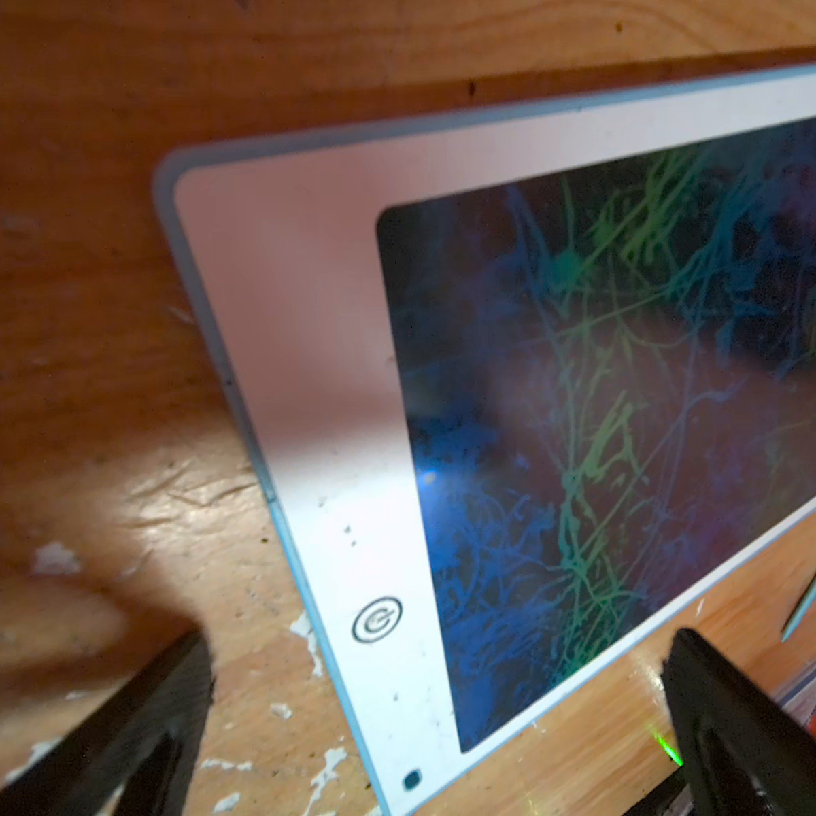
the power button side relative to gripper (left/right) = Left
camera-to-power button distance = 113 mm
